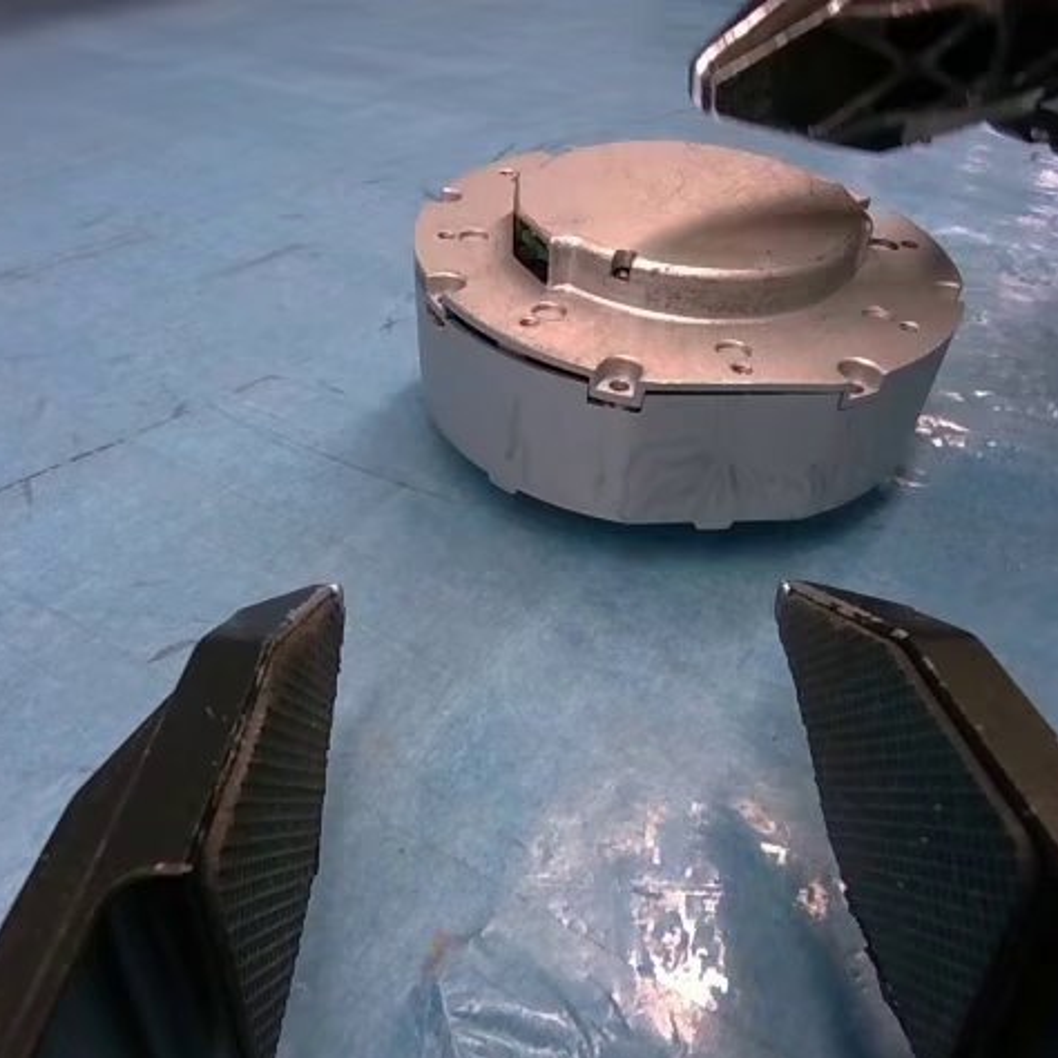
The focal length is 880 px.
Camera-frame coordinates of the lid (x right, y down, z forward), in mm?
(32, -50, 140)
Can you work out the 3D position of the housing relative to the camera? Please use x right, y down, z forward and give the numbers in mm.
(26, -18, 128)
